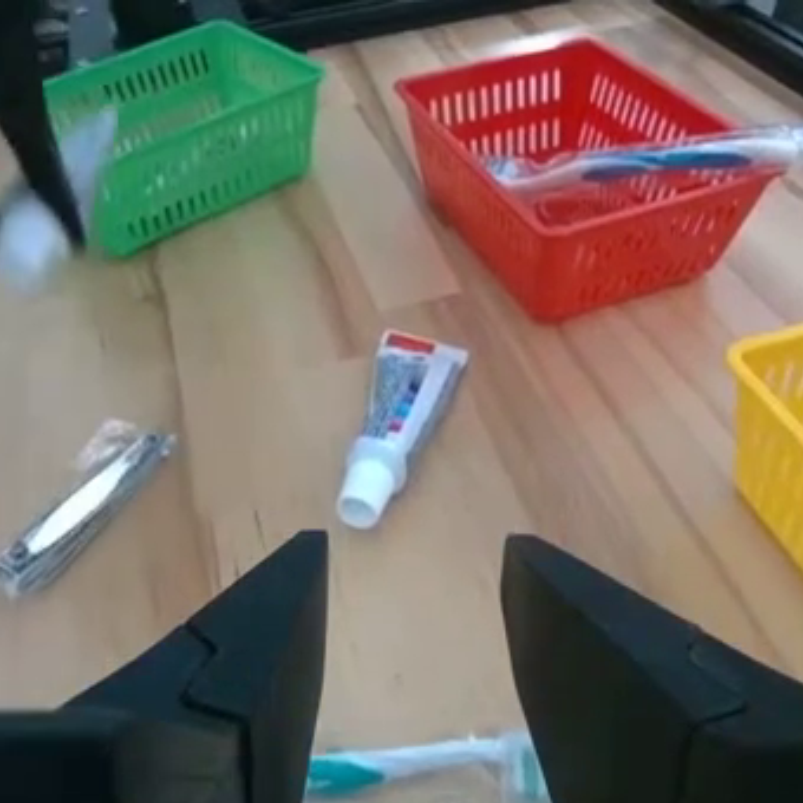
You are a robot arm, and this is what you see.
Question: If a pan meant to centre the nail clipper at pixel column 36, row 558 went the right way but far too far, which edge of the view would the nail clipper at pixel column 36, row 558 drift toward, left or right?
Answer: right

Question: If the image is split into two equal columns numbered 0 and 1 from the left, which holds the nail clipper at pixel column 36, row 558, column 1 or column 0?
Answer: column 0

